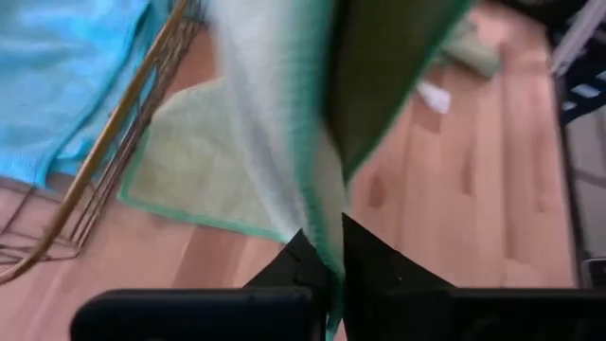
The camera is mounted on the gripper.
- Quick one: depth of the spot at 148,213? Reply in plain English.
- Seen from the camera, the spot at 148,213 lies at a depth of 0.248 m.
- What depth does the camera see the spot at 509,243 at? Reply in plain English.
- The distance between the lens and the spot at 509,243 is 0.334 m.
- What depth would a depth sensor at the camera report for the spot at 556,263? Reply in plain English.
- The spot at 556,263 is at a depth of 0.341 m.
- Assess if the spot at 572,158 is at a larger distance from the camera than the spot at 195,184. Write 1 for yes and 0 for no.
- 1
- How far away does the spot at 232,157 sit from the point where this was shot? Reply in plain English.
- The camera sees the spot at 232,157 at a depth of 0.285 m.
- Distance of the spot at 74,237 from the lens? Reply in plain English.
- Looking through the camera, the spot at 74,237 is about 0.227 m away.
